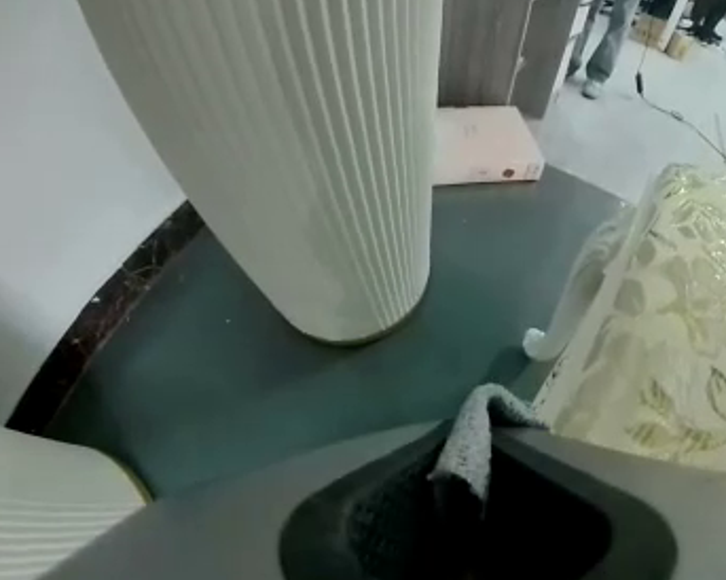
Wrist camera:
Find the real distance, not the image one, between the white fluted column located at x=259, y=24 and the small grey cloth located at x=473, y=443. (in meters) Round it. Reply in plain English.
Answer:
The distance is about 0.21 m.
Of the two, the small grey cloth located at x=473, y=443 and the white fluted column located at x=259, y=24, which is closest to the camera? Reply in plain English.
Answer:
The small grey cloth is nearer.
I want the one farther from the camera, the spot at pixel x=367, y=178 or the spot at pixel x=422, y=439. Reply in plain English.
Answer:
The spot at pixel x=367, y=178 is the more distant one.
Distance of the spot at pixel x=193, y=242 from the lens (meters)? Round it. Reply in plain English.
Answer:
Roughly 0.74 m.
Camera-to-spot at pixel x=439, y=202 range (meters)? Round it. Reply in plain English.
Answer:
Maybe 0.67 m.
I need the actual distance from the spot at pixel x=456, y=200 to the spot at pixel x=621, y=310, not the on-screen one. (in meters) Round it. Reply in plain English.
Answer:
0.60 m or so.
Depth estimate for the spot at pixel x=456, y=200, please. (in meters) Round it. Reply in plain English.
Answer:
Around 0.66 m.
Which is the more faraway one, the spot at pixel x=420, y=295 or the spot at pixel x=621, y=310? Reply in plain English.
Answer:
It's the spot at pixel x=420, y=295.
